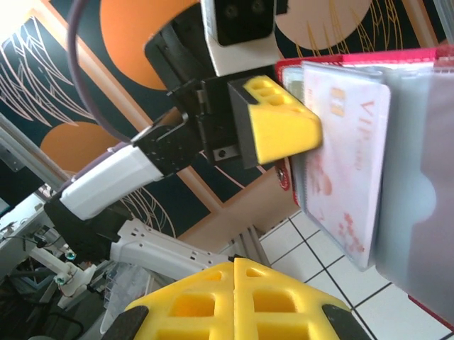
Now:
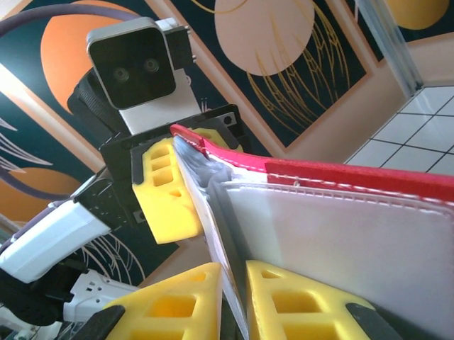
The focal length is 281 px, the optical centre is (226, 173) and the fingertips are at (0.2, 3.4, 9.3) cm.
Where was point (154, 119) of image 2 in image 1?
[240, 63]
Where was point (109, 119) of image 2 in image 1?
[187, 65]
